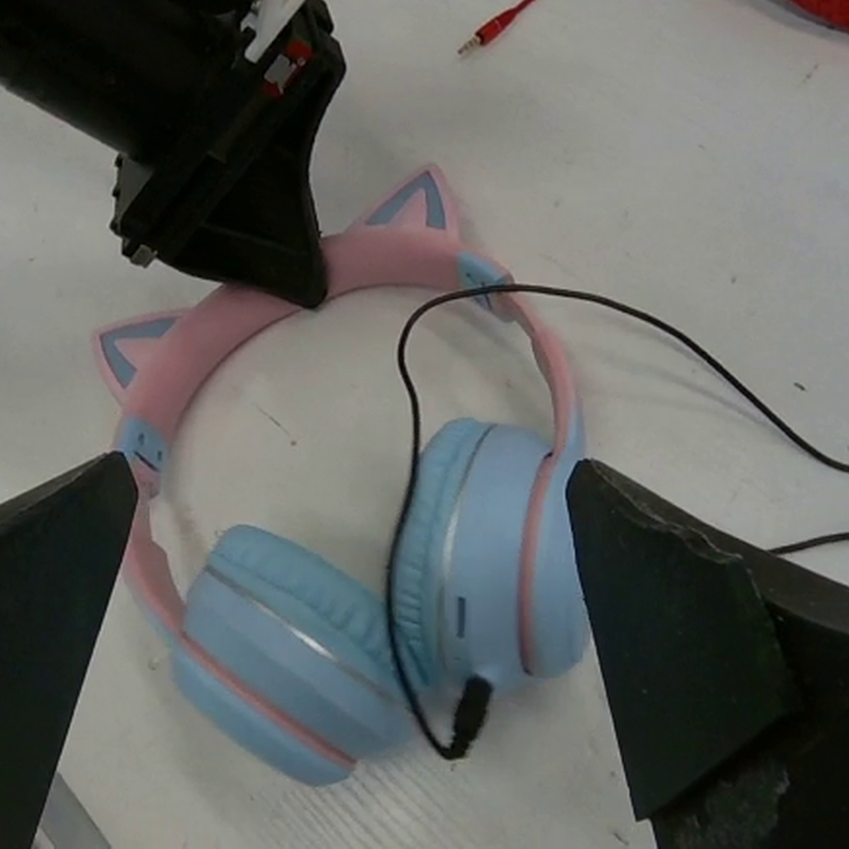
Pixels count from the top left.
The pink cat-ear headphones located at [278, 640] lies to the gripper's left.
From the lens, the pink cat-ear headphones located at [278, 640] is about 20.9 cm away.
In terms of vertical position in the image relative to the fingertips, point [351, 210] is further up.
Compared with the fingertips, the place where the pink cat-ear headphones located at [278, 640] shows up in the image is lower.
